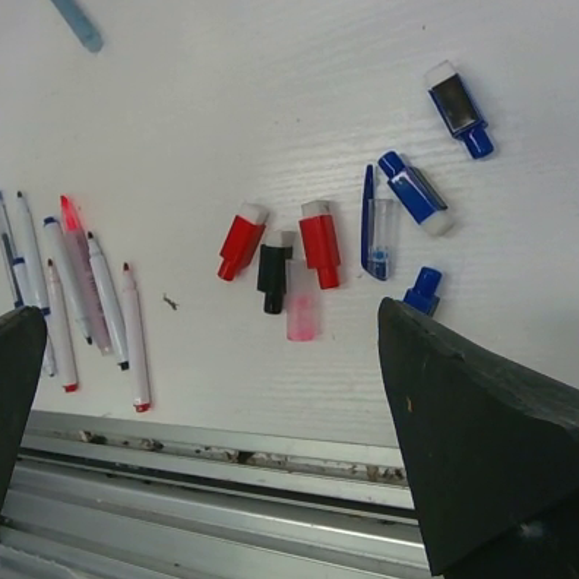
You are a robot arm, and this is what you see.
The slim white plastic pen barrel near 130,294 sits 0.200 m from the gripper's fingertips.
